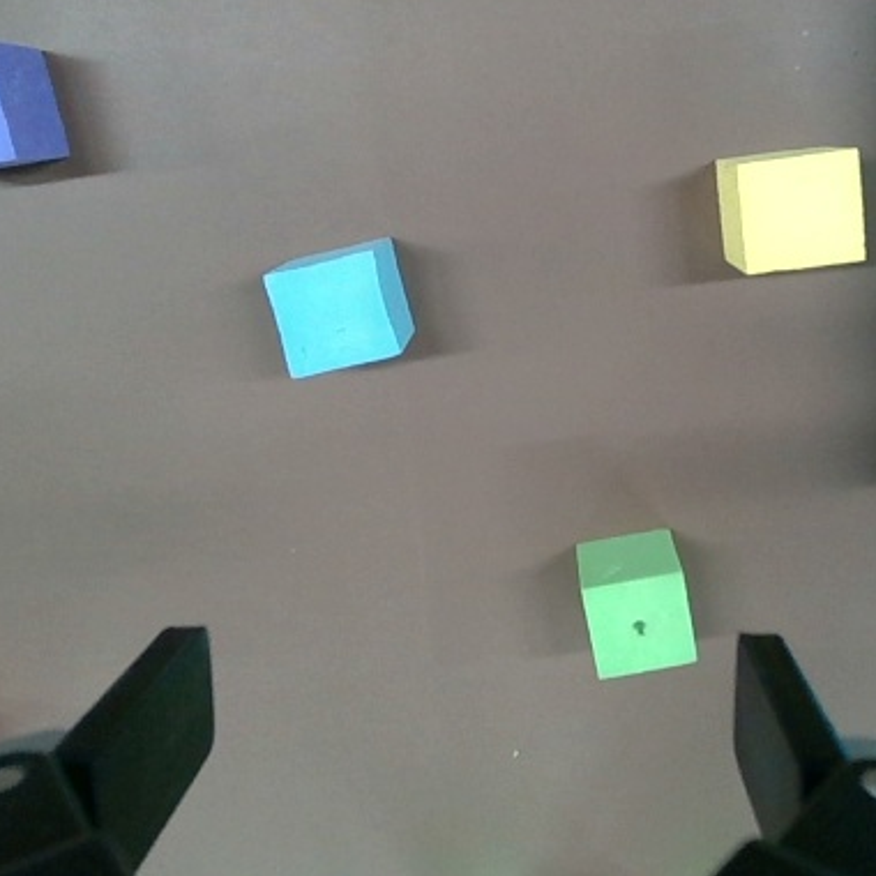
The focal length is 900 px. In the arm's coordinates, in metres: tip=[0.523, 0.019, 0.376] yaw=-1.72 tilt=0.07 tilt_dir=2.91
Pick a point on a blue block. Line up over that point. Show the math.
Blue block: pixel (342, 312)
Spot straight below the gripper: (520, 309)
Error right in the image ≈ -0.094 m
Error up in the image ≈ 0.010 m
Image right, in the arm's axes = (cos(yaw), sin(yaw)) = (cos(-1.72), sin(-1.72)) = (-0.149, -0.989)
Image up, in the arm's axes = (-sin(yaw), cos(yaw)) = (0.989, -0.149)
Move = error right × image right + error up × image up = -0.094 × (-0.149, -0.989) + 0.010 × (0.989, -0.149) = (0.024, 0.091) m
Goal = tip + move = (0.523, 0.019) + (0.024, 0.091) = (0.547, 0.110) m
Distance to move = √(0.024² + 0.091²) = 0.094 m
Lined up before the move (within 0.02 m)? 0.094 ≥ 0.02, so no
